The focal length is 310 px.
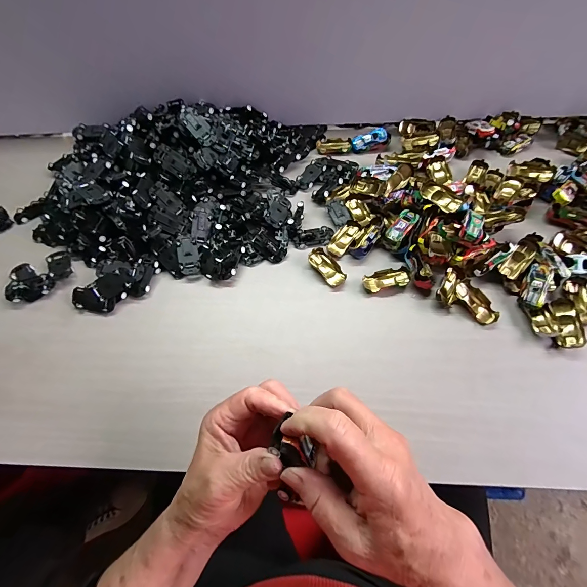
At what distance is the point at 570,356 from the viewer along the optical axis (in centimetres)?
38.0

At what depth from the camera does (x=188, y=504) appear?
225 mm

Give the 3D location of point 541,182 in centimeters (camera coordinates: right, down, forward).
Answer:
(37.9, -16.9, 48.0)

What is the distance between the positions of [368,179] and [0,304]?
0.586m

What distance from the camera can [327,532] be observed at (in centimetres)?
18.7

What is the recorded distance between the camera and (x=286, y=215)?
0.493 m

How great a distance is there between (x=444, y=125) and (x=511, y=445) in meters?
0.536

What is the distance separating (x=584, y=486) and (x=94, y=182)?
69.9 cm

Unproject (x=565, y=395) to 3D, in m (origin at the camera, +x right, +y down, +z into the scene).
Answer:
(0.318, 0.119, 0.366)

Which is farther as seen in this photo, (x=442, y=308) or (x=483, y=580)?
(x=442, y=308)

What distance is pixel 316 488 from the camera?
0.192 meters

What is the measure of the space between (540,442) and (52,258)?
27.05 inches

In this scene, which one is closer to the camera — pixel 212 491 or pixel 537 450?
pixel 212 491

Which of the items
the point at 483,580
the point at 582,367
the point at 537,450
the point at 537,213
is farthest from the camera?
the point at 537,213

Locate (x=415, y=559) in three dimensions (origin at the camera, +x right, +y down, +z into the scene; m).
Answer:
(0.068, 0.148, 0.174)

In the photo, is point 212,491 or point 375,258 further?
point 375,258

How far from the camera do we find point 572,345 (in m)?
0.376

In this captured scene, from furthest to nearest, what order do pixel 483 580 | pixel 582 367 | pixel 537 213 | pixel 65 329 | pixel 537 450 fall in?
pixel 537 213, pixel 65 329, pixel 582 367, pixel 537 450, pixel 483 580

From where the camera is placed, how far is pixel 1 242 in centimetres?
51.8

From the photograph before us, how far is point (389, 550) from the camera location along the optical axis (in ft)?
0.569

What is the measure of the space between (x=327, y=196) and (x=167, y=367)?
0.349 meters

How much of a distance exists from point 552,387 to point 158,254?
541 mm

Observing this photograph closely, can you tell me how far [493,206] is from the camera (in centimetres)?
48.5
